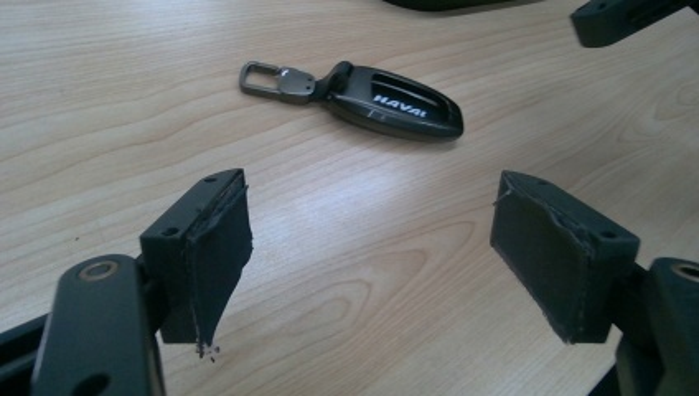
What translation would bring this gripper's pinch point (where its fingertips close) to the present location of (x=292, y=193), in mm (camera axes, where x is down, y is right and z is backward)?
(2, -34, -74)

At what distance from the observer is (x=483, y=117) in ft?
0.832

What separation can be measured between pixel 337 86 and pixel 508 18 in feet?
0.741

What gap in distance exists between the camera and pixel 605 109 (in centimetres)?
30.7

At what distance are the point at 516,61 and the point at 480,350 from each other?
0.240 m

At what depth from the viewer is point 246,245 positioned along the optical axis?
0.109 meters

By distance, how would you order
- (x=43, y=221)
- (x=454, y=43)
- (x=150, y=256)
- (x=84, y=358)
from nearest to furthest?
(x=84, y=358)
(x=150, y=256)
(x=43, y=221)
(x=454, y=43)

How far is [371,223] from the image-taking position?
0.613ft

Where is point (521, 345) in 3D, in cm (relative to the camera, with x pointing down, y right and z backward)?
(7.5, 8.7, -18.0)

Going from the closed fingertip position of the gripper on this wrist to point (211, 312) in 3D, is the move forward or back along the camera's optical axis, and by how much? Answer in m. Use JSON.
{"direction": "back", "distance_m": 0.024}

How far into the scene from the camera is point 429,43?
0.275m

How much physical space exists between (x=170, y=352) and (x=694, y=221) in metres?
0.361

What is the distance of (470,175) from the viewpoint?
0.734 feet

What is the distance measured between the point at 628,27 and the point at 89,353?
21.4 centimetres

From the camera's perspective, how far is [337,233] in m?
0.179

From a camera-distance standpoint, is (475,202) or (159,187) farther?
(475,202)

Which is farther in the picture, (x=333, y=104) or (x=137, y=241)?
(x=333, y=104)

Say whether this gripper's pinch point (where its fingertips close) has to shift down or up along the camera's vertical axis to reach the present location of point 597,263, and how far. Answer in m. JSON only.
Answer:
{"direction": "down", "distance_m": 0.017}

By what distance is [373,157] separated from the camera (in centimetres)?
20.7

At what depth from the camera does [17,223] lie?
14.0 cm

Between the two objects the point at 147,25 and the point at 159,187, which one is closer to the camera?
the point at 159,187

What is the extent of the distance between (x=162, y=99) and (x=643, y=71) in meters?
0.442

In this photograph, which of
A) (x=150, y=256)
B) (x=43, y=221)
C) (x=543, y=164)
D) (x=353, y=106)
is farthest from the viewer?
(x=543, y=164)

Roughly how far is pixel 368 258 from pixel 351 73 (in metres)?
0.106

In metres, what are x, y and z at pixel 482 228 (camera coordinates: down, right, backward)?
(0.017, 0.077, -0.207)

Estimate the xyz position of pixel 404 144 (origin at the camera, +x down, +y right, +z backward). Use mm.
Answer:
(-33, 34, -219)

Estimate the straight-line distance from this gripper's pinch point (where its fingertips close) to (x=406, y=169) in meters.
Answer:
0.108
